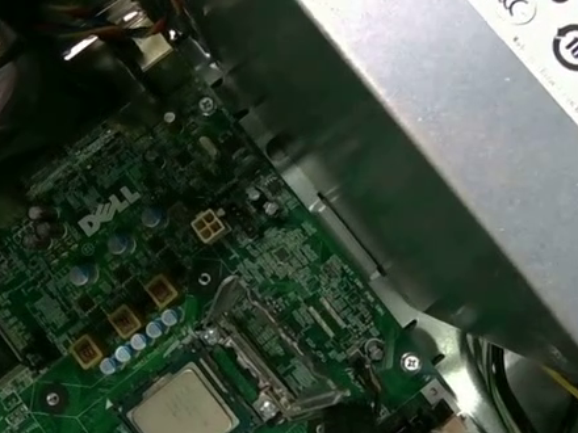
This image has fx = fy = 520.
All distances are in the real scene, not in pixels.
How far is the spot at pixel (8,324) to the spot at pixel (227,272)? Answer: 8.9 centimetres
The spot at pixel (166,185) or the spot at pixel (519,172), which one's closer? Answer: the spot at pixel (519,172)
how far the spot at pixel (519,172) from the spot at pixel (156,312) Answer: 16.7 centimetres
How far into the scene is the spot at pixel (8,324), counting from the camera? Answer: 21.1 centimetres
